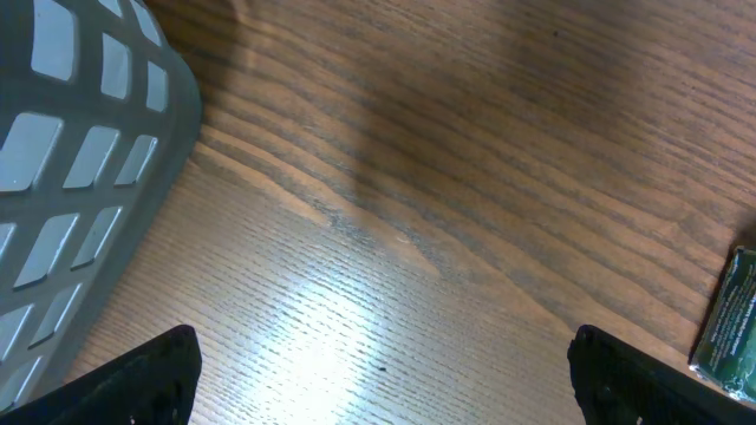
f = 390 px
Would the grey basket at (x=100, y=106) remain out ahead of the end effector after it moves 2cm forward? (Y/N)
Y

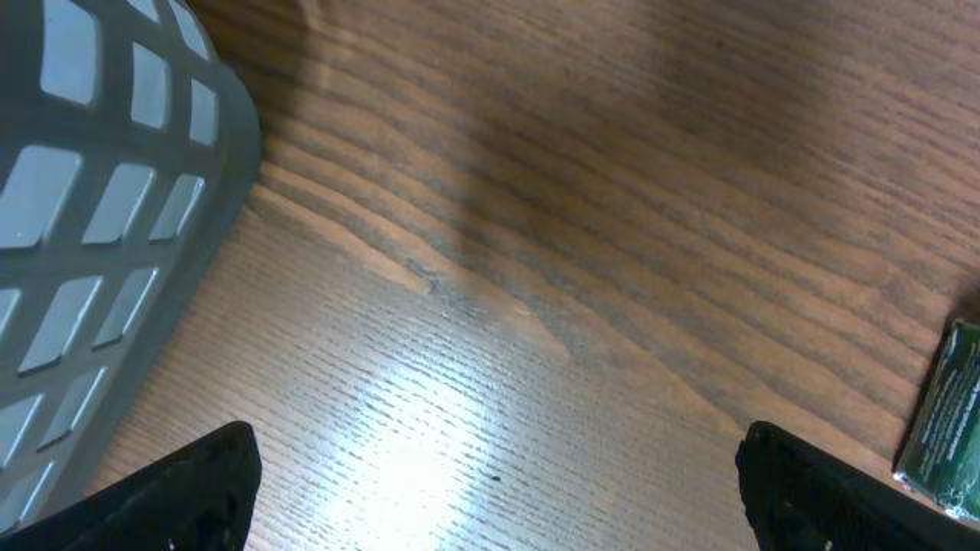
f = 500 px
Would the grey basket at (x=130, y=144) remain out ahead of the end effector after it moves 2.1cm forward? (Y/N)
Y

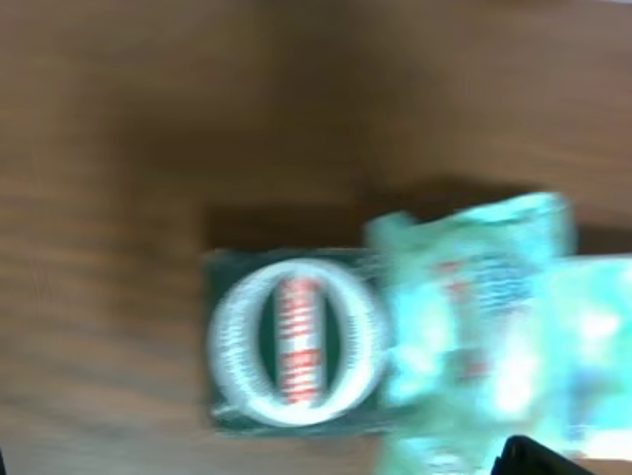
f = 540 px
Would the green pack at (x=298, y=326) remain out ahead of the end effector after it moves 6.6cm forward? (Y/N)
Y

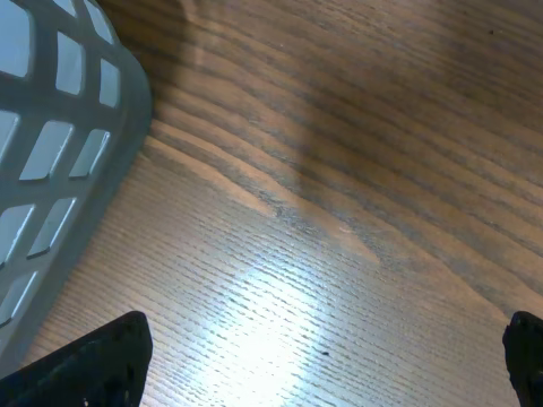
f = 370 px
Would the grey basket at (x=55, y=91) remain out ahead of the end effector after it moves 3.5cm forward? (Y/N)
Y

